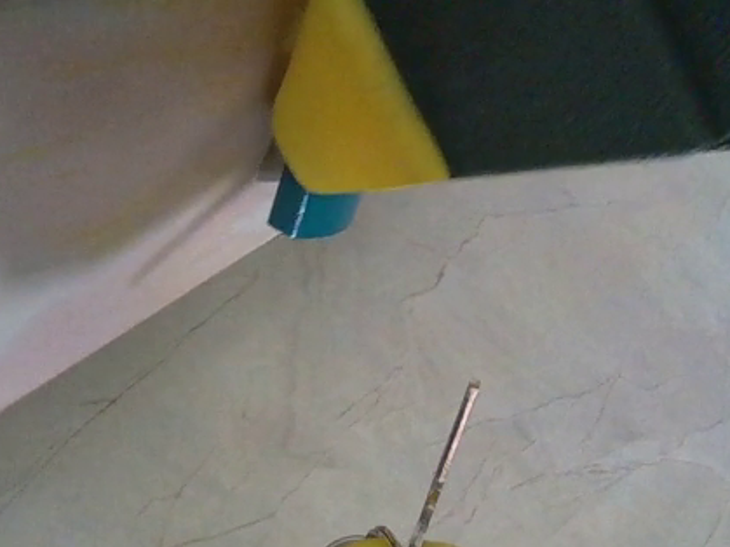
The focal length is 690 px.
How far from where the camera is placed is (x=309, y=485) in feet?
0.618

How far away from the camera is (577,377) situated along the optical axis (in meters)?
0.262

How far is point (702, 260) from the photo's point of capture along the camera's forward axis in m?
0.354

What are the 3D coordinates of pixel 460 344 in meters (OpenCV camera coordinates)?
(0.034, 0.025, 0.242)

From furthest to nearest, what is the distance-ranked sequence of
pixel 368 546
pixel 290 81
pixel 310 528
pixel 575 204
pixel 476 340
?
pixel 575 204, pixel 476 340, pixel 310 528, pixel 290 81, pixel 368 546

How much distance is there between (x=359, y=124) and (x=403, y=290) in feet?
0.461

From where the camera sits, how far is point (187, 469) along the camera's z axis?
6.91 inches

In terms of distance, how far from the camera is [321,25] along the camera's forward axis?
103 millimetres

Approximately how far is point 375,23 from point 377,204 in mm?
162

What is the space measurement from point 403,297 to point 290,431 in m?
0.069

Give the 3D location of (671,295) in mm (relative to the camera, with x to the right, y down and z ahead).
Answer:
(149, 11, 323)

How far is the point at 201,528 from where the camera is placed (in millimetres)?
169

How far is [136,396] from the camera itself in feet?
0.589

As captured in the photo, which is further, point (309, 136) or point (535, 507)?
point (535, 507)

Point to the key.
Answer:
[445, 471]

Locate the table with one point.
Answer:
(636, 378)

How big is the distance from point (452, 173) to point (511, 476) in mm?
154

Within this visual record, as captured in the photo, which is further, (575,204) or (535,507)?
(575,204)

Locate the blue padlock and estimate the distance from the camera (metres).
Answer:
(309, 215), 0.130 metres

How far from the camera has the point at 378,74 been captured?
0.323ft
